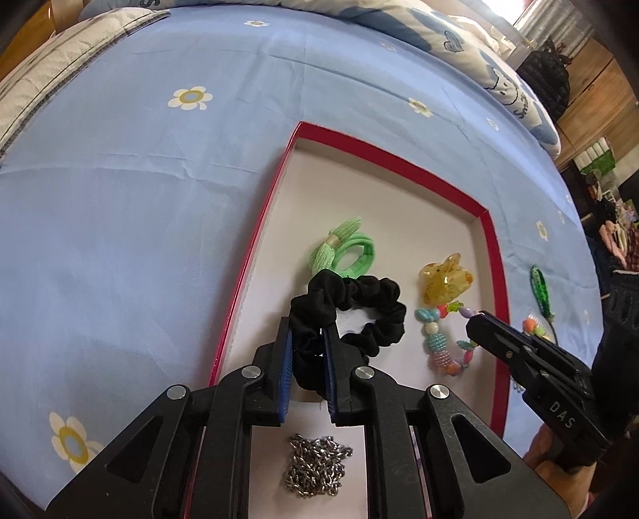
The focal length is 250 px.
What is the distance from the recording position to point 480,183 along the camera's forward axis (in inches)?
10.50

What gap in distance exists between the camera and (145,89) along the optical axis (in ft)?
0.577

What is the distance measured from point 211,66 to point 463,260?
0.355 metres

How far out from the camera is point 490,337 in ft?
0.409

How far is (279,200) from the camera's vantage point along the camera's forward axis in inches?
6.60

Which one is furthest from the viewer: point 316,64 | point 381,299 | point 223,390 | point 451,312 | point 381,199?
point 316,64

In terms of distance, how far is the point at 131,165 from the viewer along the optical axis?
0.473 feet

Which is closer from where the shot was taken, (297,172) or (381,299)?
(381,299)

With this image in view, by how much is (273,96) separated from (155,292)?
21.5cm

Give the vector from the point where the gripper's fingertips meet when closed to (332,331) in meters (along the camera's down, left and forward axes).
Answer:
(-0.005, -0.011, -0.026)

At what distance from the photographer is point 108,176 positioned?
135 mm

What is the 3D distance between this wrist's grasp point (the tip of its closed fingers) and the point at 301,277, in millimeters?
33

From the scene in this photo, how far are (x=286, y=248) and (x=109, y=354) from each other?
0.129 m

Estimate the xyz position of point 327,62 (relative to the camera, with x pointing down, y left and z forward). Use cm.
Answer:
(-29.4, -2.8, 27.4)

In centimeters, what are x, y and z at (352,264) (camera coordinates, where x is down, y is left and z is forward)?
(0.1, -2.9, 16.2)

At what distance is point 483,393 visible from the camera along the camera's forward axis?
147 millimetres

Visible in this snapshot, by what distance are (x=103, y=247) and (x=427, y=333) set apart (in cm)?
23.1

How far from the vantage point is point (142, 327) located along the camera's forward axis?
0.112 metres

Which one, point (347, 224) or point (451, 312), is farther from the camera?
point (451, 312)

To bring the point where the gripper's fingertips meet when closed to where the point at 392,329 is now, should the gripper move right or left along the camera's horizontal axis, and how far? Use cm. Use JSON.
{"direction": "right", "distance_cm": 5.0}

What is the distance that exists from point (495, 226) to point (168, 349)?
1.147ft

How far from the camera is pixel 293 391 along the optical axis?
0.398 feet

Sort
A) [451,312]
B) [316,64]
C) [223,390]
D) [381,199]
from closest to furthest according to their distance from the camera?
[223,390], [451,312], [381,199], [316,64]

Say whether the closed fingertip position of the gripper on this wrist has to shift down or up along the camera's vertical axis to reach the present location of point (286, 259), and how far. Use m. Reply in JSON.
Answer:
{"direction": "up", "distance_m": 0.037}

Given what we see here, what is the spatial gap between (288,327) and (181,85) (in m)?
0.268

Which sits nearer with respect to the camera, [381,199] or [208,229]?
[208,229]

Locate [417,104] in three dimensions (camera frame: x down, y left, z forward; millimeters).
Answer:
(-246, -170, 298)
